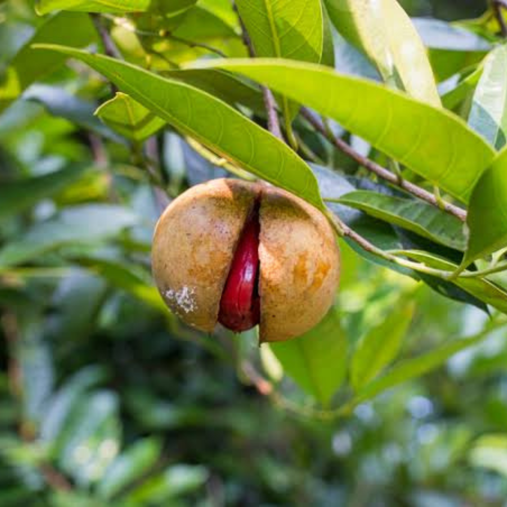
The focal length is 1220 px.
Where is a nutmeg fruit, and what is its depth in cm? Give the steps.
Pixel: (246, 259)
Endpoints: (154, 236), (337, 283)
Size in pixels = sqrt((337 - 154)^2 + (283 - 236)^2) = 189 px
True size ≈ 6.4 cm
Depth = focal length * true size / size in pixels = 1220 * 6.4 / 189 = 41.3 cm
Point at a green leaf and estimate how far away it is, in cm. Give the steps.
Pixel: (387, 129)
Endpoints: (202, 64), (484, 168)
Size in pixels = sqrt((484 - 202)^2 + (168 - 64)^2) = 301 px
True size ≈ 8.4 cm
Depth = focal length * true size / size in pixels = 1220 * 8.4 / 301 = 34.0 cm
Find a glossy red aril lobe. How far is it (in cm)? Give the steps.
Pixel: (243, 282)
Endpoints: (236, 332), (256, 209)
Size in pixels = sqrt((256 - 236)^2 + (332 - 209)^2) = 125 px
True size ≈ 4.2 cm
Depth = focal length * true size / size in pixels = 1220 * 4.2 / 125 = 41.0 cm
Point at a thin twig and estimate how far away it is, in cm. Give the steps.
Pixel: (382, 170)
Endpoints: (301, 112), (465, 220)
Size in pixels = sqrt((465 - 301)^2 + (220 - 112)^2) = 196 px
True size ≈ 7.1 cm
Depth = focal length * true size / size in pixels = 1220 * 7.1 / 196 = 44.2 cm
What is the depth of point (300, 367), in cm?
56.8
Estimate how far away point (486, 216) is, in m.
0.367
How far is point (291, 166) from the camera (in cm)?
37.8
